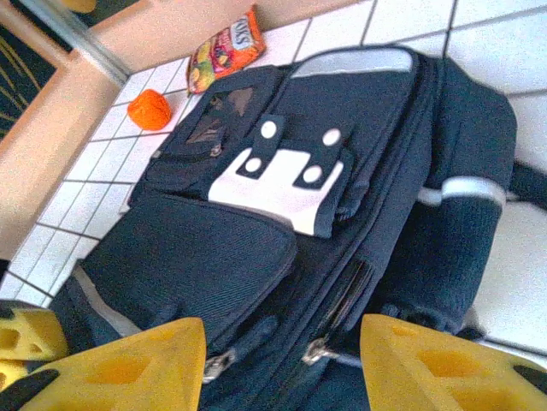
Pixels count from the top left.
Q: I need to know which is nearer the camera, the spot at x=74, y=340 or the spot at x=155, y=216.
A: spot at x=74, y=340
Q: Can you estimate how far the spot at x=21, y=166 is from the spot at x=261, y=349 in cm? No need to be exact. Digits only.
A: 77
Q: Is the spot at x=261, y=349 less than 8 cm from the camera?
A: nope
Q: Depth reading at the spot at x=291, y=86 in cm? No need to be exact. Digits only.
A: 31
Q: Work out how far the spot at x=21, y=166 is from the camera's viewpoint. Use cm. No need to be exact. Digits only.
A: 71
